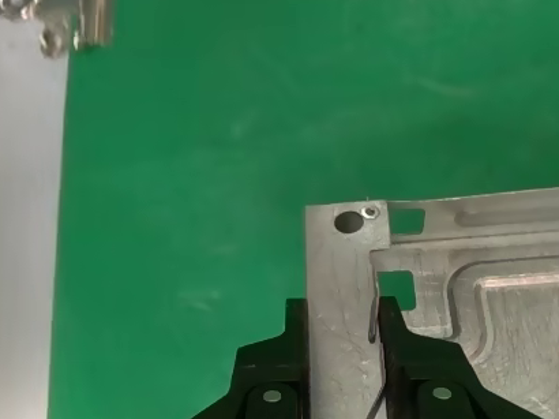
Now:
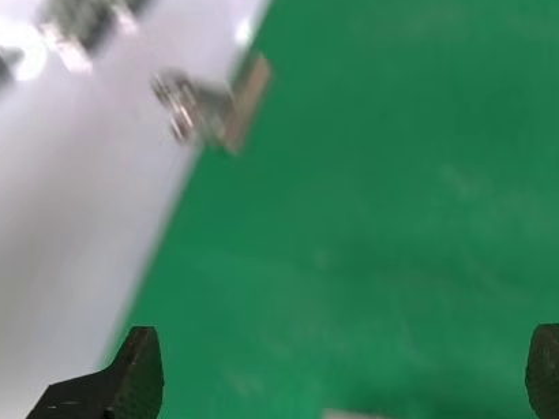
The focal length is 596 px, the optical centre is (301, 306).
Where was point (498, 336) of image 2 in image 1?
[453, 143]
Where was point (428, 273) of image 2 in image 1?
[357, 101]
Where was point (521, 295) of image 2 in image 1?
[467, 86]
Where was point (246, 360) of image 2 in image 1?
[197, 271]
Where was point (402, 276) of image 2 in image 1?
[330, 115]
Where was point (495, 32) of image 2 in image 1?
out of view
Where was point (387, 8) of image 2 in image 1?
out of view
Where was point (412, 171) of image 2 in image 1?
out of view
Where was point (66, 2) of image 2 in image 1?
out of view
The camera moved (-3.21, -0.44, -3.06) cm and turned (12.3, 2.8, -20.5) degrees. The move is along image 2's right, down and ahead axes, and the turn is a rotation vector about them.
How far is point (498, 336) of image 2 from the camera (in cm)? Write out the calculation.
Match in image 1: (453, 143)
Lens distortion: small
Without the rotation = (453, 143) rotated by (-12.3, -2.8, 20.5) degrees = (443, 329)
Shift in x = 443 - 498 = -55 px
Pixels from centre = 443 - 301 = 142 px
Depth = (focal length × move right - pixels from centre × move ahead) / shift = (596 × (-3.21) - 142 × (-3.06)) / (-55) = (-1913.16 - (-434.52)) / (-55) = -1478.64 / (-55) = 26.9 cm
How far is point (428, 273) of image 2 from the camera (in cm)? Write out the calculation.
Match in image 1: (357, 101)
Lens distortion: small
Without the rotation = (357, 101) rotated by (-12.3, -2.8, 20.5) degrees = (369, 260)
Shift in x = 369 - 428 = -59 px
Pixels from centre = 369 - 301 = 68 px
Depth = (focal length × move right - pixels from centre × move ahead) / shift = (596 × (-3.21) - 68 × (-3.06)) / (-59) = (-1913.16 - (-208.08)) / (-59) = -1705.08 / (-59) = 28.9 cm
